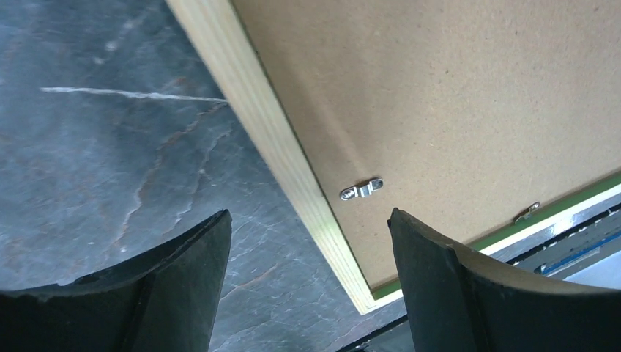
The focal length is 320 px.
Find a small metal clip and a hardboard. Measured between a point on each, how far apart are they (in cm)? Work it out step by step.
Small metal clip: pixel (361, 191), depth ~ 17.4 cm
Hardboard: pixel (449, 97), depth ~ 15.3 cm
Gap in the image plane ~ 6.1 cm
Depth gap = 17.4 - 15.3 = 2.1 cm
Straight-line distance = sqrt(gap in the image plane**2 + depth gap**2) = sqrt(6.1**2 + 2.1**2) = 6.5 cm
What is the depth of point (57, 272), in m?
0.158
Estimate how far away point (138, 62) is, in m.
0.110
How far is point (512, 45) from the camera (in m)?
0.144
